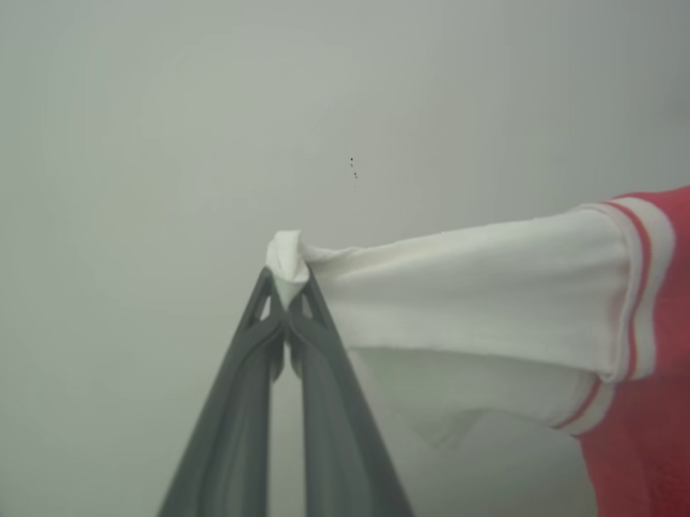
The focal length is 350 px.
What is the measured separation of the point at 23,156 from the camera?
49.8 centimetres

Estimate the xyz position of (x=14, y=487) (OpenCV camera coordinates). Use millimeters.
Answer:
(-583, 413, 533)

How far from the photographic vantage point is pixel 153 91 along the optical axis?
52.6 centimetres

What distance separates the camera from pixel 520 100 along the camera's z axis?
62.2 centimetres

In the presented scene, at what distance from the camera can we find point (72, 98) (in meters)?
0.51

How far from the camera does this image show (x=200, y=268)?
55.7 cm

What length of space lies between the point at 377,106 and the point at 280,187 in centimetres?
21.1

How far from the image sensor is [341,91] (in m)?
0.57

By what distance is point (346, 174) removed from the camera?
0.59 metres

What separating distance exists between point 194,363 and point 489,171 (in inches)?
23.51

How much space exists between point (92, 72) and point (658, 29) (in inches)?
39.30

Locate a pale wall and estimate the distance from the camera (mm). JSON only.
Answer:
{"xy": [131, 143], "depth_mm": 526}

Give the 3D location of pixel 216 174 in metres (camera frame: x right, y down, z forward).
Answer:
(-0.211, -0.138, 0.551)

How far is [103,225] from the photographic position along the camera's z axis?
52.7cm

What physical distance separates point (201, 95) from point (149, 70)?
0.314ft
